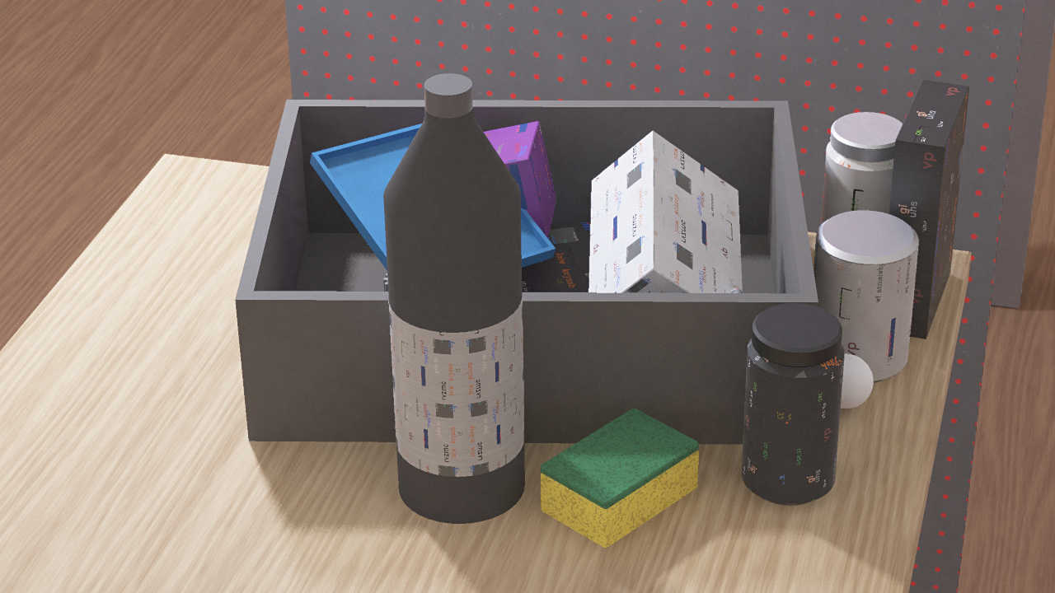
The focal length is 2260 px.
Estimate depth: the can seen at column 869, row 285. Report lengths in m.
Answer:
1.62
Camera distance of the box seen at column 663, row 225, in m?
Answer:
1.61
From where this photo was taken, how far away is the bottle seen at column 456, row 315, in m?
Answer:
1.44
How much distance separates the camera from the spot at pixel column 610, row 251, in m?
Answer:
1.63
Tell me the distance between the spot at pixel column 575, row 277 and the jar seen at column 792, row 403. Report lengths in m.
Answer:
0.28
Range to the jar seen at column 792, row 403, in m?
Answer:
1.50
